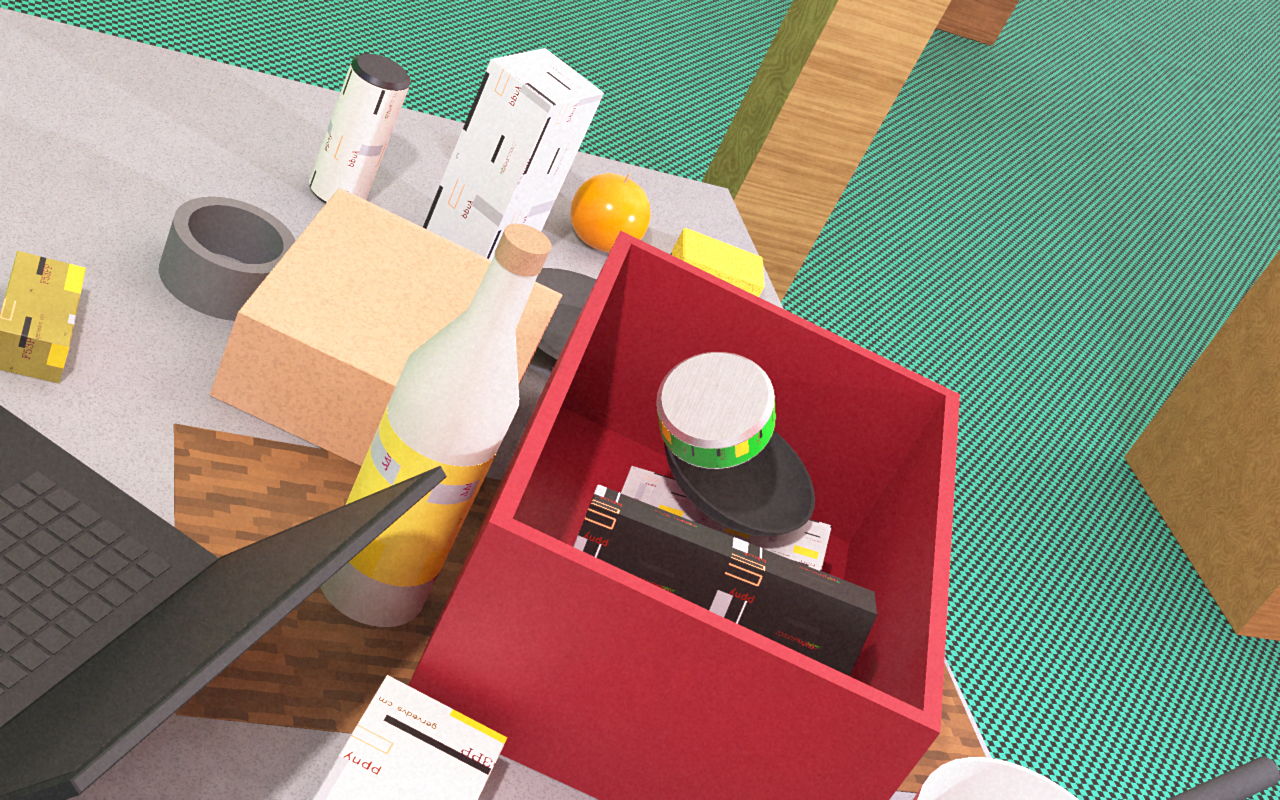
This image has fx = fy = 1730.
Q1. Pixel x=818, y=446 is how far from the camera, in m?
A1. approximately 1.41 meters

Q2. Estimate how far pixel x=985, y=790 lies from pixel x=1238, y=398 in the physical scene. Report lengths in m.
A2. approximately 1.90 meters

Q3. What's the depth of the box seen at x=39, y=316 in this frame, in m?
A3. approximately 1.21 meters

Q4. Ranking pixel x=237, y=211 and pixel x=985, y=790 by distance from the camera, which comes out farther?
A4. pixel x=237, y=211

